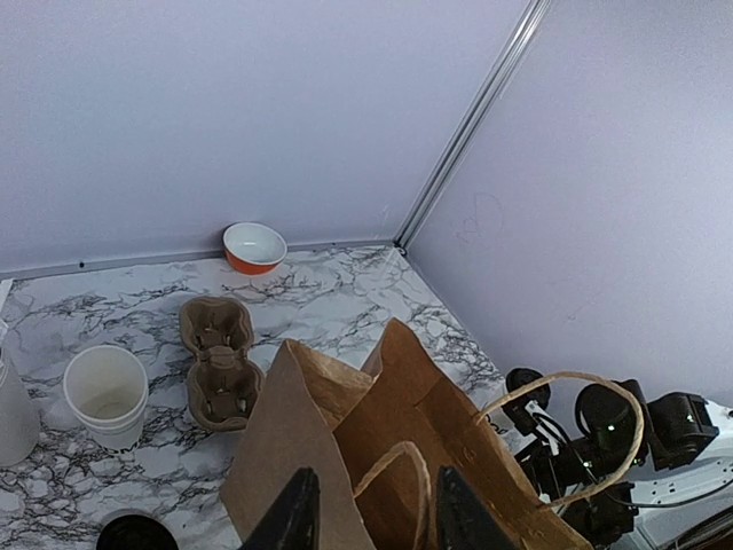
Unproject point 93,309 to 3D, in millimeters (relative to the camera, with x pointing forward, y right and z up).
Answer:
(477, -422, -41)

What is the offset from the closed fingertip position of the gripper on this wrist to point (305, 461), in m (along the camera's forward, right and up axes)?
(0.109, -0.040, -0.048)

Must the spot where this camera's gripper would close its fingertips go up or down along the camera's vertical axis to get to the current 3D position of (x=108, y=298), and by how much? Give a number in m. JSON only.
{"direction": "up", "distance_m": 0.028}

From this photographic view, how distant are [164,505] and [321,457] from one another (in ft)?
1.01

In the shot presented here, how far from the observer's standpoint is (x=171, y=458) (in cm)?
39.1

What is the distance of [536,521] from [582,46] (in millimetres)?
816

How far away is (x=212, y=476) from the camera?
0.40m

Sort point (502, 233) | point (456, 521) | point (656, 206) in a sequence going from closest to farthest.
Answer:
point (456, 521) < point (656, 206) < point (502, 233)

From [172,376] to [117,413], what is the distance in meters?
0.11

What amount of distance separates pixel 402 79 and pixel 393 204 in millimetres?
324

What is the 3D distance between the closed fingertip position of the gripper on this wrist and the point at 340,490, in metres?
0.10

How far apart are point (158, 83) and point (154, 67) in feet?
0.08

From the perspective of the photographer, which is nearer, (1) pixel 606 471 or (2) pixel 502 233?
(1) pixel 606 471

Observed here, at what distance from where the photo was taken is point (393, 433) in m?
0.26

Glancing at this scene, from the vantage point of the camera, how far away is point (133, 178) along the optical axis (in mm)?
506

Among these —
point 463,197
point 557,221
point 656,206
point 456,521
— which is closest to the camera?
point 456,521

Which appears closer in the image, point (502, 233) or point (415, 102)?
point (415, 102)

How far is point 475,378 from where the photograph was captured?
0.73 m

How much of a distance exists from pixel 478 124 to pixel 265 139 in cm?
49.3

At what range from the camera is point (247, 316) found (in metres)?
0.55

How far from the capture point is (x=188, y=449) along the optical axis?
409mm

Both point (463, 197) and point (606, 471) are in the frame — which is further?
point (463, 197)

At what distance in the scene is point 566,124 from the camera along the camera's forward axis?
2.196ft

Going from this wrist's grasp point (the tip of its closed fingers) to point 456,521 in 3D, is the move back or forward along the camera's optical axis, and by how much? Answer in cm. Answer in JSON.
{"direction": "back", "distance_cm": 2.5}

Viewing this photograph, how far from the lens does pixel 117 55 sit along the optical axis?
0.37m

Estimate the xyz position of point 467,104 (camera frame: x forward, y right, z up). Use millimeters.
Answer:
(797, 213, 402)

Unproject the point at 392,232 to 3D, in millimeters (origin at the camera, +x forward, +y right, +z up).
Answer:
(997, 49, 131)
